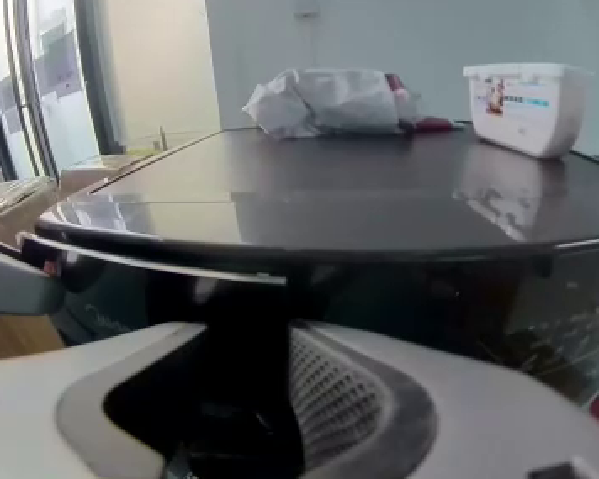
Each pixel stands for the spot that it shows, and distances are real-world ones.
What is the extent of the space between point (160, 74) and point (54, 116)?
1.01m

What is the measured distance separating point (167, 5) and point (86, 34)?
610 millimetres

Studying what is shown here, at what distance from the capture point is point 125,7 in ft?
2.71

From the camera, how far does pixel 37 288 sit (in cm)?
9.0

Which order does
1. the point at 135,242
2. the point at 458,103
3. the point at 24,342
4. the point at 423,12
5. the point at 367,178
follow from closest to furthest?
1. the point at 135,242
2. the point at 367,178
3. the point at 24,342
4. the point at 423,12
5. the point at 458,103

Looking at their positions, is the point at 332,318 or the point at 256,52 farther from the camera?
the point at 256,52

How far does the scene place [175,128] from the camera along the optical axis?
3.932ft

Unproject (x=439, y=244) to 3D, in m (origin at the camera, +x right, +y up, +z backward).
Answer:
(0.067, -0.004, -0.120)

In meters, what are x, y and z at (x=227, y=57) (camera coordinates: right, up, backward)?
(-0.243, 0.675, -0.763)

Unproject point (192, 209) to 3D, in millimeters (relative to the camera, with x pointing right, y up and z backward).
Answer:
(-60, 16, -134)

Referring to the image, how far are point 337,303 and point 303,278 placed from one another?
20 millimetres

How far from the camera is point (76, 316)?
11.2 centimetres

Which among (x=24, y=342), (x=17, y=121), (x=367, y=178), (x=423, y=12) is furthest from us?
(x=17, y=121)

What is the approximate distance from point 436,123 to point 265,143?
287mm

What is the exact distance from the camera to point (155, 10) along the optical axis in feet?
2.79

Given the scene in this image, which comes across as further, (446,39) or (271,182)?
(446,39)

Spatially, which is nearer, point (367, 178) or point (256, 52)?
point (367, 178)

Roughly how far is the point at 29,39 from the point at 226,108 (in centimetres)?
187.0

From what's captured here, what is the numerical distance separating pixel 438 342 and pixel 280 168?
0.499ft

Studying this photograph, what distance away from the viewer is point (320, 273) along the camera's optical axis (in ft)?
0.39

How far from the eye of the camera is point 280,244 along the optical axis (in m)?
0.12

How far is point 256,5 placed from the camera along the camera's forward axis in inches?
26.22

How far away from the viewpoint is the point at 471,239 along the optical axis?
0.12 m
